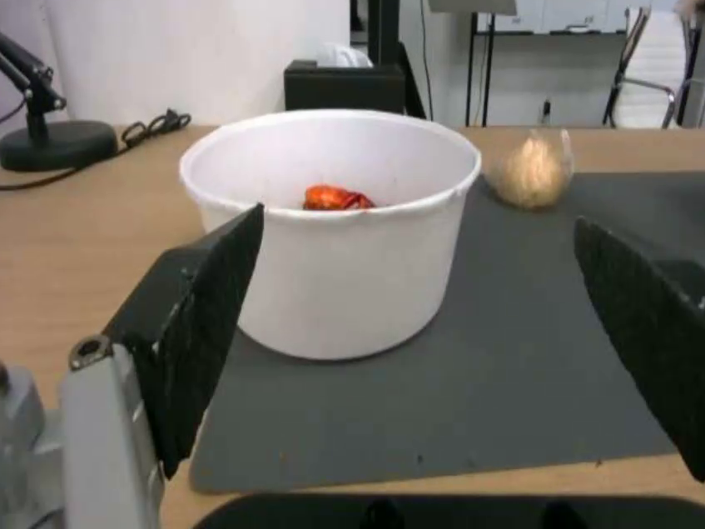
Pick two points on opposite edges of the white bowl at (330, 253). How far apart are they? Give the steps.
True size ≈ 21.8 cm
Edges: (330, 110), (330, 358)
Size in the image = 358 − 110 = 248 px
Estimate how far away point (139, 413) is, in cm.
7.2
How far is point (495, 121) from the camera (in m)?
3.091
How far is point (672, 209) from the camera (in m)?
0.504
